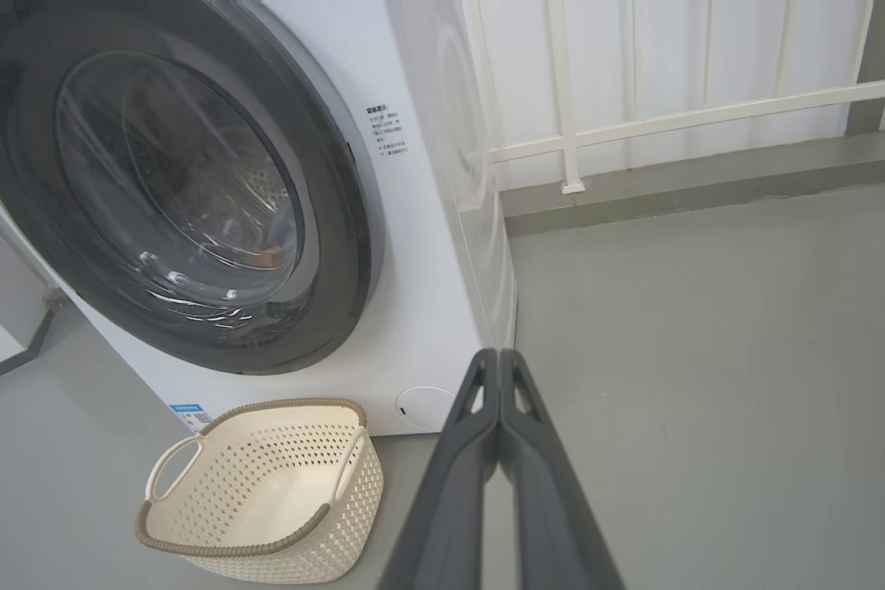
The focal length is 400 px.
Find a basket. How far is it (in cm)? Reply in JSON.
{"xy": [261, 515], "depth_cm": 59.9}
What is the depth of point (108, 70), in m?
0.388
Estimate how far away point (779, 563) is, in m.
0.389
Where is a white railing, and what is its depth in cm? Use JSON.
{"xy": [778, 105], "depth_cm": 100.5}
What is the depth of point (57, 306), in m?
1.306
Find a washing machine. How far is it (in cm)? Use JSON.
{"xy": [298, 185], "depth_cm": 38.4}
